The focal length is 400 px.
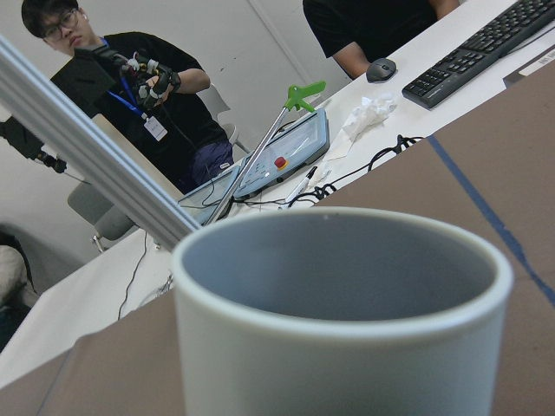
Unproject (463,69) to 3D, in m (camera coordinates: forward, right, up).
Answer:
(0.815, 0.376, 0.279)

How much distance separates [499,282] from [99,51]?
123.1 centimetres

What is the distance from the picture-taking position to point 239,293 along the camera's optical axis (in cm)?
14.1

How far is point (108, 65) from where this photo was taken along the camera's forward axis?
44.52 inches

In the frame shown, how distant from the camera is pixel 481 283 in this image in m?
0.125

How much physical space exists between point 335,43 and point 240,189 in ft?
2.214

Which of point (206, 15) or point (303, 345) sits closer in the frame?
point (303, 345)

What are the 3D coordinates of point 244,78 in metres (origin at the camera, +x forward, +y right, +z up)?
(2.378, -0.205, 0.761)

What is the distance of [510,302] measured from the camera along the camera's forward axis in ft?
1.096

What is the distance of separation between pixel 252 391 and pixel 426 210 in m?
0.431

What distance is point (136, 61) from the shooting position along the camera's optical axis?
3.880 feet

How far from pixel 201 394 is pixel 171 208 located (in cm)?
53.7

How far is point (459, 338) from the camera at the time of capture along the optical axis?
0.284 feet

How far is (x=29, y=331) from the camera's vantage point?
1433 millimetres

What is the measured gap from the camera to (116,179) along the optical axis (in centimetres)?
57.4

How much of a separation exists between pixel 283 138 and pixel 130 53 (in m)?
0.790

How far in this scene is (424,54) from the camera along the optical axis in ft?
3.376

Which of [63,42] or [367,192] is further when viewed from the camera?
[63,42]

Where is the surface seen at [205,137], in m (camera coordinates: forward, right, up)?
(1.629, -0.295, 0.282)

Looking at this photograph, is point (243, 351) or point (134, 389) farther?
point (134, 389)

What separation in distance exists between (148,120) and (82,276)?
2.113ft

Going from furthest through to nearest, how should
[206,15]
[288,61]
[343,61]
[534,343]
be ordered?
[288,61] → [206,15] → [343,61] → [534,343]

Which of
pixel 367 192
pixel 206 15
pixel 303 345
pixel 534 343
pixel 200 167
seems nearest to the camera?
pixel 303 345
